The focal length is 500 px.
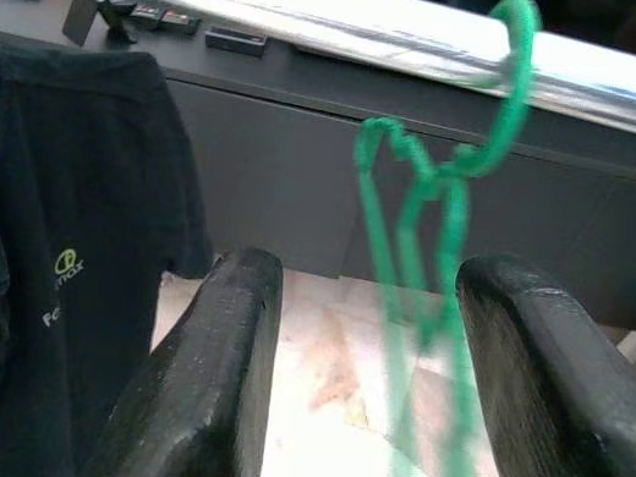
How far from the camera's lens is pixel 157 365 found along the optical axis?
62 mm

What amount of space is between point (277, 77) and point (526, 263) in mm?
717

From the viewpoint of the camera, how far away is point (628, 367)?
6.1 cm

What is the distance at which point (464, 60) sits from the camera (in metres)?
0.146

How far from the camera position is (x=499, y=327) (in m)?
0.075

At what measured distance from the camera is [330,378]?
1.031 m

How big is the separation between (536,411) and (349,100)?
70.2 cm

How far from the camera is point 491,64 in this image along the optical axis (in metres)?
0.143

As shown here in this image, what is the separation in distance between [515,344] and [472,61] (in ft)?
0.339

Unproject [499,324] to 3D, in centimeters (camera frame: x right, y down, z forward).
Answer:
(2.8, 1.3, 7.5)

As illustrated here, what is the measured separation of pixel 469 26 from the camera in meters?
0.139

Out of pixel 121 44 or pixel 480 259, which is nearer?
pixel 480 259

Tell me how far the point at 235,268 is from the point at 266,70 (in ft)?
2.398

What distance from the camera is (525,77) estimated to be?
0.135 metres

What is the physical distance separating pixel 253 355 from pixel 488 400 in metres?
0.041

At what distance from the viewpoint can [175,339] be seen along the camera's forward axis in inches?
2.58

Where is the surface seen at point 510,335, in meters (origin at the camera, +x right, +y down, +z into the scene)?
(0.028, 0.014, 0.071)

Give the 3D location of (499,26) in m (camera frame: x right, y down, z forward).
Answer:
(0.052, -0.060, 0.137)

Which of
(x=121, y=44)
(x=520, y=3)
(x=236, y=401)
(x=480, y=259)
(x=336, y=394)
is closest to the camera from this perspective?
(x=236, y=401)

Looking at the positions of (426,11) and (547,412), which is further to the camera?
(426,11)

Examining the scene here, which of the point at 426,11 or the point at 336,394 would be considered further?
the point at 336,394

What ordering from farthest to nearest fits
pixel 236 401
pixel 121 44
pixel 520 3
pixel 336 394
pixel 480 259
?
pixel 336 394
pixel 121 44
pixel 520 3
pixel 480 259
pixel 236 401

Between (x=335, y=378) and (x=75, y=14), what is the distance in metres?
0.797
